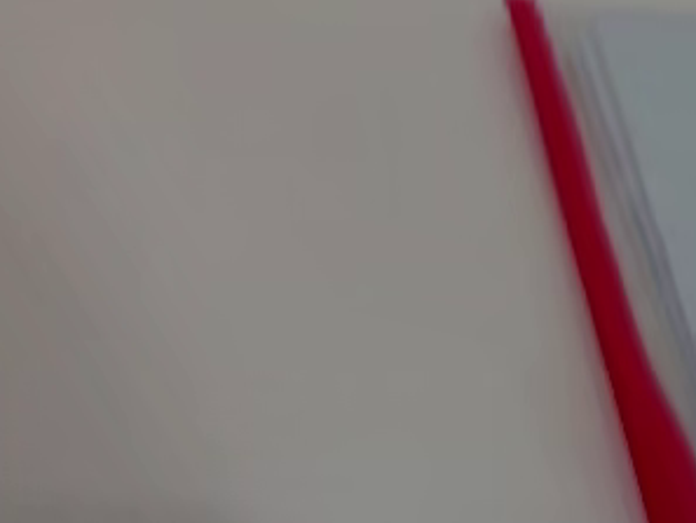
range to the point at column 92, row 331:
29 cm
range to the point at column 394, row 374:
29 cm
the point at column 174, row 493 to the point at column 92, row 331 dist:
4 cm
